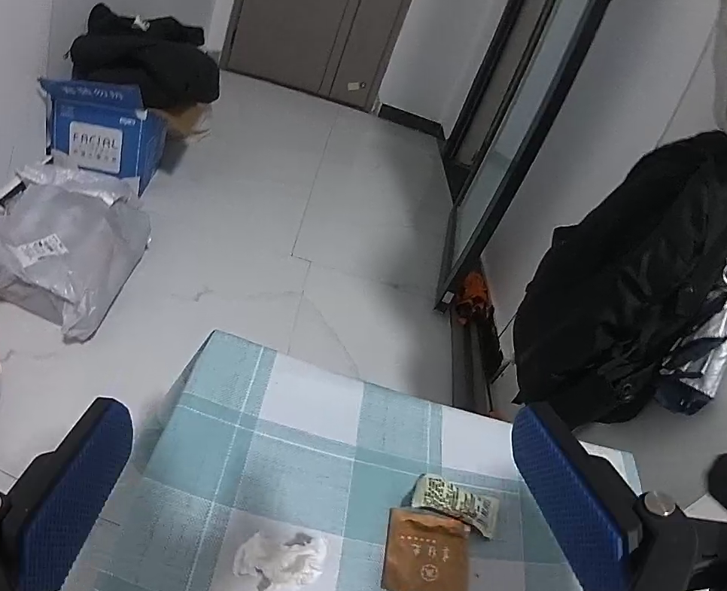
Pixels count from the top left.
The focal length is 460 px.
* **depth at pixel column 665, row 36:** 25.6 in
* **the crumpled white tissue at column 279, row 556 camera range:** 9.6 in
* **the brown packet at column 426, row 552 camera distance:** 11.0 in
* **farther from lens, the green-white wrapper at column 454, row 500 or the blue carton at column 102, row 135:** the blue carton
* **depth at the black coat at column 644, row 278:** 18.3 in
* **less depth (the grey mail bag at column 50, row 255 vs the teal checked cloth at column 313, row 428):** the teal checked cloth
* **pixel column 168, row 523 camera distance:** 9.3 in
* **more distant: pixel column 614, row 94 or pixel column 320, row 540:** pixel column 614, row 94
